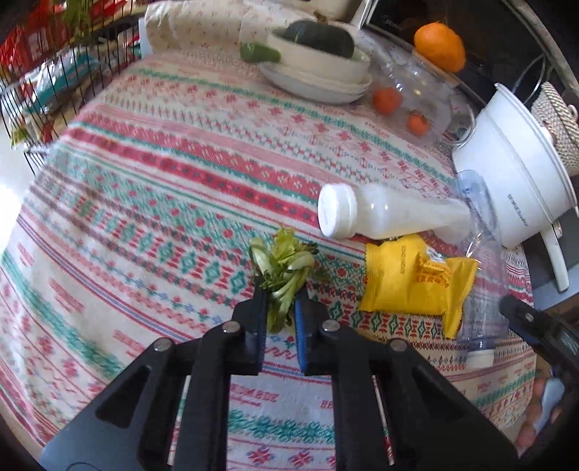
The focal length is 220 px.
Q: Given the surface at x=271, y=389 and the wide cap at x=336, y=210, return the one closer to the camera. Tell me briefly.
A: Closer: the surface at x=271, y=389
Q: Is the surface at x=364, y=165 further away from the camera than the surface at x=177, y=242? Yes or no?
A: yes
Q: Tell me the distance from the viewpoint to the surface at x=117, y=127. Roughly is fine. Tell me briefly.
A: That's 7 in.
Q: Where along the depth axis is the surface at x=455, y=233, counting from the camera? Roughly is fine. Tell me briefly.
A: About 6 in from the camera.
